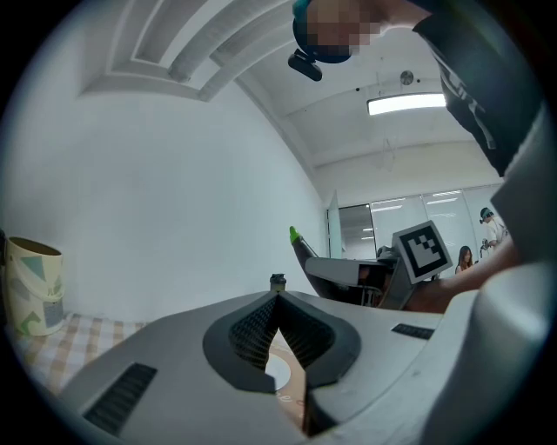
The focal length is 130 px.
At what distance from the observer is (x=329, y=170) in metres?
2.059

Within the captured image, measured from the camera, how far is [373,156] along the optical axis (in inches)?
71.61

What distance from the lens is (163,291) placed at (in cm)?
24.2

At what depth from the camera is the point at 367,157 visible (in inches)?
73.07

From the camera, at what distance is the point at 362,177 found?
75.60 inches

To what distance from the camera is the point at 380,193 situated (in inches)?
72.78

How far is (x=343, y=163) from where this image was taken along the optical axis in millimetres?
1990

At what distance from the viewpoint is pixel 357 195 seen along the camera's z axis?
1.969 meters
